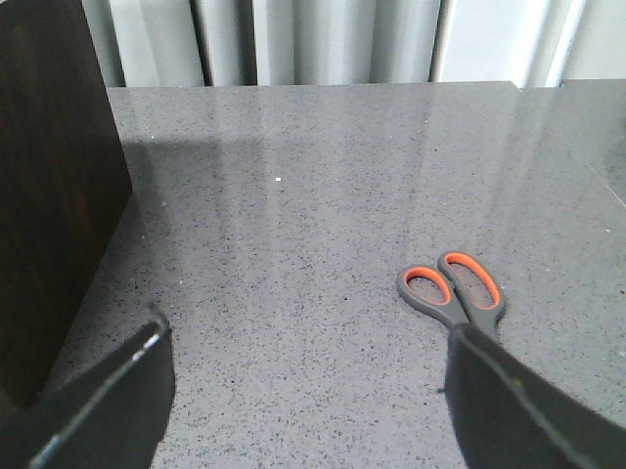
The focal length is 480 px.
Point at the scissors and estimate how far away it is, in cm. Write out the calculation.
Pixel: (460, 308)
Opposite edges: (398, 274), (505, 303)
Span in the image = sqrt((505 - 398)^2 + (303 - 274)^2) = 111 px
Physical span: about 8.3 cm
Distance = focal length * physical span / span in the image = 480 * 8.3 / 111 = 35.9 cm
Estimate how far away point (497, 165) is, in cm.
54.0
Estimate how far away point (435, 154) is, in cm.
55.8
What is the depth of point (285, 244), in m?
0.433
